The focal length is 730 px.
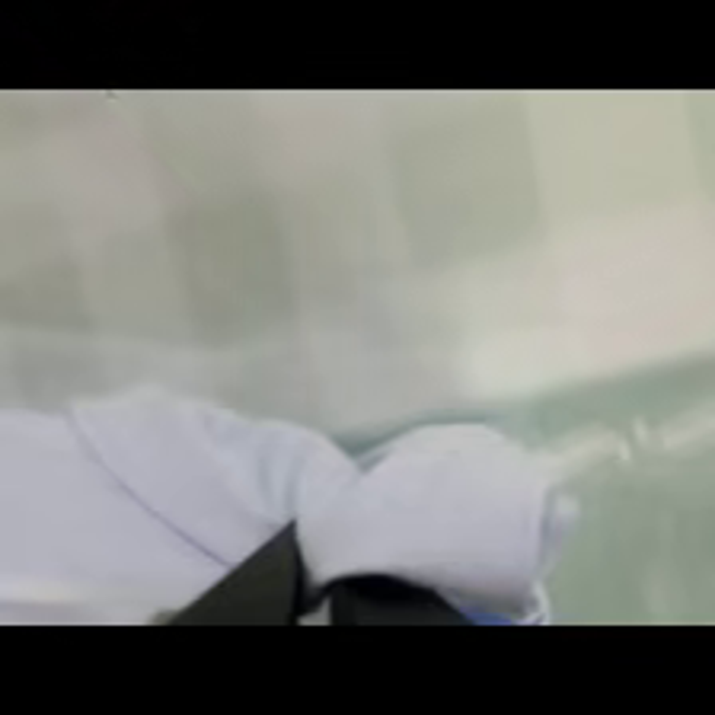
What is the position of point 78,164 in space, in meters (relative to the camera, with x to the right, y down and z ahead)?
(-0.083, -0.083, 0.262)

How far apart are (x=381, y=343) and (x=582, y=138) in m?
0.084

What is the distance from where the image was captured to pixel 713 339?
209 mm

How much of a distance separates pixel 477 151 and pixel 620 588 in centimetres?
14.3

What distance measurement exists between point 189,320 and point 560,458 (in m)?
0.134

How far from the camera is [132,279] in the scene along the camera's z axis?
10.44 inches

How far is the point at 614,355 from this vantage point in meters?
0.218

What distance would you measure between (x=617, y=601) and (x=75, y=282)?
8.58 inches

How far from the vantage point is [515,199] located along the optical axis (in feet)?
0.717

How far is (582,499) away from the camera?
0.754 ft

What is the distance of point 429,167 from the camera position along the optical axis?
0.737 ft

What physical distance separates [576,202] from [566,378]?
0.170ft

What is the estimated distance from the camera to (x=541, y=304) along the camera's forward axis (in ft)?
0.726

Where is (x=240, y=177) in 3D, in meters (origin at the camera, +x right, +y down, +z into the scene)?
(-0.023, -0.074, 0.244)

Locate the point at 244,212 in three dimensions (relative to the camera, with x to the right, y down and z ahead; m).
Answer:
(-0.022, -0.062, 0.247)

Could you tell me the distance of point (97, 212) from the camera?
0.866 ft

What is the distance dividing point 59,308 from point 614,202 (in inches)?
7.71

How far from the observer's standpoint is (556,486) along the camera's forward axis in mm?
231
